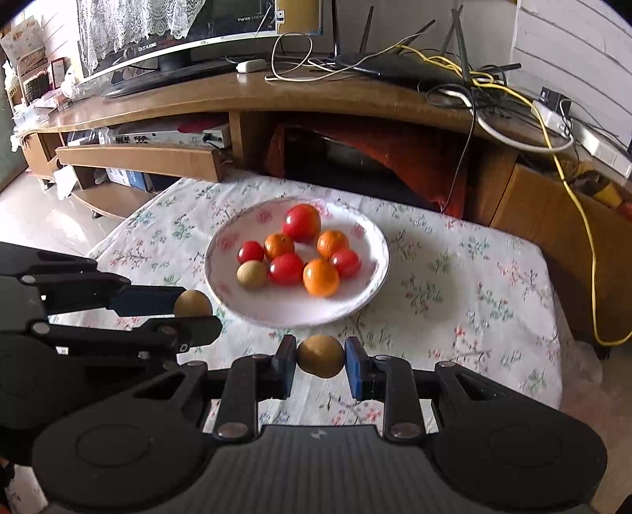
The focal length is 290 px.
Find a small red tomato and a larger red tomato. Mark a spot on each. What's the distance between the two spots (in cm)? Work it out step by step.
Small red tomato: pixel (345, 261), depth ≈ 28.2 cm
Larger red tomato: pixel (301, 223), depth ≈ 30.9 cm
Offset in the image plane ≈ 6.0 cm
Depth offset = 30.9 - 28.2 = 2.7 cm
Straight-line distance = √(offset in the image plane² + depth offset²) = √(6.0² + 2.7²) = 6.6 cm
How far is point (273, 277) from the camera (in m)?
0.282
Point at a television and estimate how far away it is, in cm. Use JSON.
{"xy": [262, 23], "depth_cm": 42.2}
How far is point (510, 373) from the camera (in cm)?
21.8
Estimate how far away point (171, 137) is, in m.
0.454
